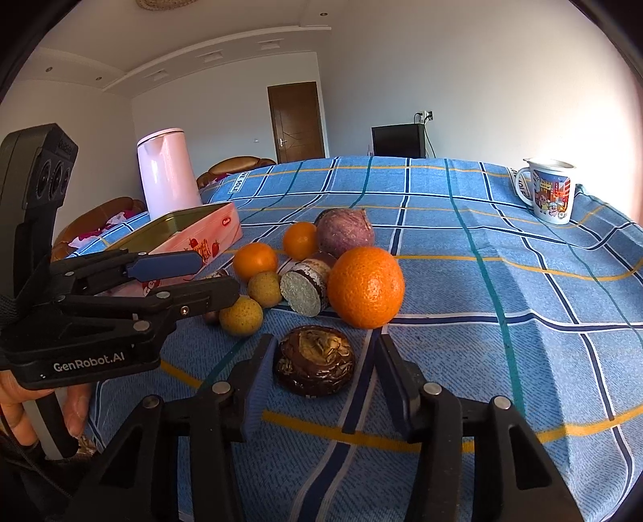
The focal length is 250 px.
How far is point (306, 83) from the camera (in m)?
3.46
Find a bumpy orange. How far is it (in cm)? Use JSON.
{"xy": [365, 280], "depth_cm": 12.3}
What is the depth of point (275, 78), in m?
3.26
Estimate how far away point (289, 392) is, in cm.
11.0
